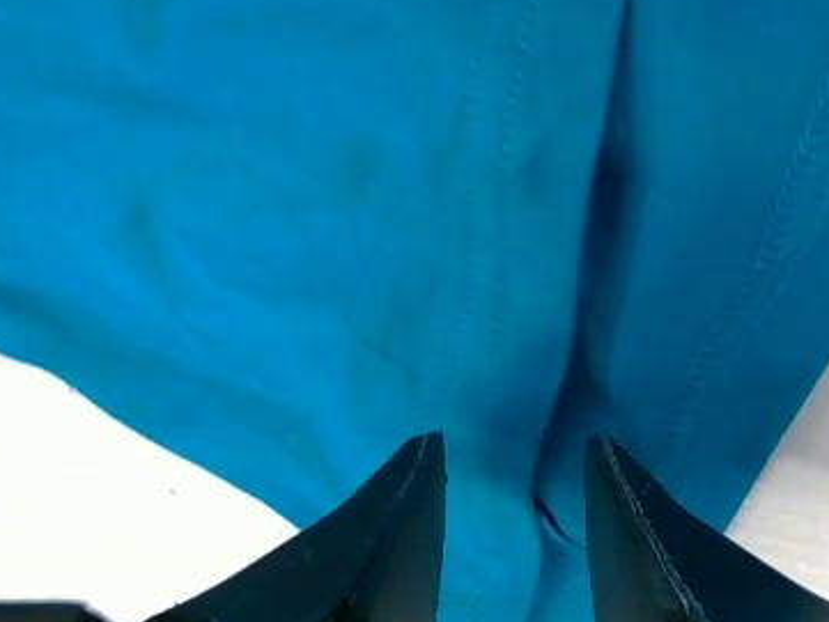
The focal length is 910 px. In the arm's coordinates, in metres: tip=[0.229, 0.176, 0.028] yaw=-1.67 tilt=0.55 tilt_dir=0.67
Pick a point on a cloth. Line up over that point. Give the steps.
Cloth: at (331, 120)
Spot straight below the gripper: (545, 411)
Gap right in the image ≈ -0.038 m
Gap up in the image ≈ 0.048 m
Image right, in the arm's axes = (cos(yaw), sin(yaw)) = (cos(-1.67), sin(-1.67)) = (-0.099, -0.995)
Image up, in the arm's axes = (-sin(yaw), cos(yaw)) = (0.995, -0.099)
Move = gap right × image right + gap up × image up = -0.038 × (-0.099, -0.995) + 0.048 × (0.995, -0.099) = (0.052, 0.033) m
Target = tip + move = (0.229, 0.176) + (0.052, 0.033) = (0.281, 0.209) m
Length of the move = √(0.052² + 0.033²) = 0.062 m
Lined up already (within 0.02 m)? 0.062 ≥ 0.02, so no
